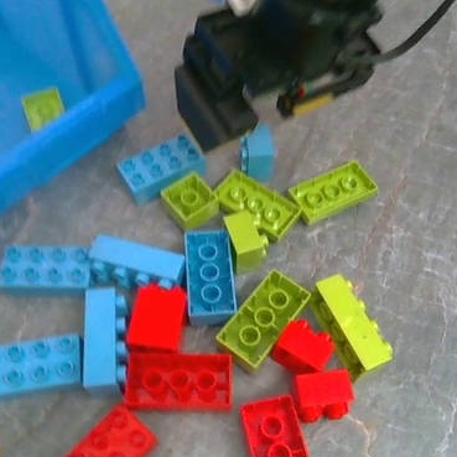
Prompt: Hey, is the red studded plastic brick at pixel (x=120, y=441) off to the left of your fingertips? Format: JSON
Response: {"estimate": true}

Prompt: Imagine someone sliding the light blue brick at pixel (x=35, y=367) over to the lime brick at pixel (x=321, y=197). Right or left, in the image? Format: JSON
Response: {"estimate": "right"}

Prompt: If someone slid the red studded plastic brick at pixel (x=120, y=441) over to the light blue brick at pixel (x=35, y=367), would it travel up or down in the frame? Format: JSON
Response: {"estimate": "up"}

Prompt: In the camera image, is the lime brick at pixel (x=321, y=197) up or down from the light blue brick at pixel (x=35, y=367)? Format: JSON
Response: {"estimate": "up"}

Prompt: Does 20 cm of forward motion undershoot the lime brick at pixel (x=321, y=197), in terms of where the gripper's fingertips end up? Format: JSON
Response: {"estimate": true}

